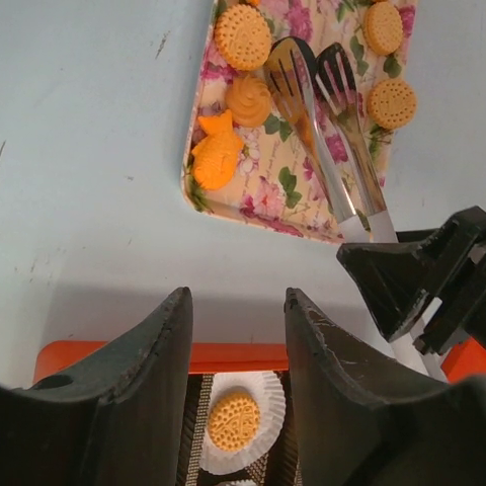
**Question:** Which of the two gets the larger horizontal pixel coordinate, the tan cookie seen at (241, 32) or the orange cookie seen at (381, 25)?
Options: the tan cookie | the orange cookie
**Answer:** the orange cookie

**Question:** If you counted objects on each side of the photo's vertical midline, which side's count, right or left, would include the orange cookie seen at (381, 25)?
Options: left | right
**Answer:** right

